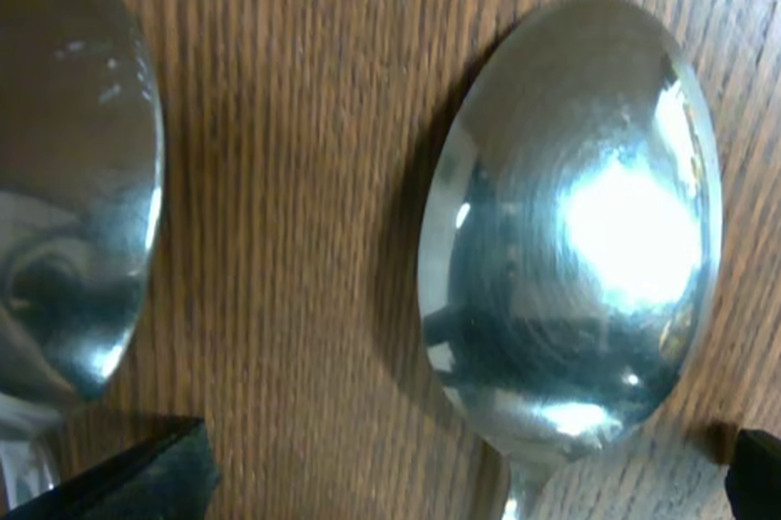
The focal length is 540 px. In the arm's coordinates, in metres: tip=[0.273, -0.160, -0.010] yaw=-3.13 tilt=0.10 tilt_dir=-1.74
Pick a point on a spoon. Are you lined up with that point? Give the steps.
Spoon: pixel (569, 233)
Spot straight below the gripper: (465, 442)
Offset right in the picture ≈ 0.013 m
Offset up in the picture ≈ 0.043 m
Picture right, in the arm's axes = (cos(yaw), sin(yaw)) = (cos(-3.13), sin(-3.13)) = (-1.000, -0.012)
Picture up, in the arm's axes = (-sin(yaw), cos(yaw)) = (0.012, -1.000)
Move = offset right × picture right + offset up × picture up = 0.013 × (-1.000, -0.012) + 0.043 × (0.012, -1.000) = (-0.012, -0.043) m
Goal = tip + move = (0.273, -0.160) + (-0.012, -0.043) = (0.261, -0.203) m
Distance to move = √((-0.012)² + (-0.043)²) = 0.045 m
Lined up (within 0.02 m)? 0.045 ≥ 0.02, so no
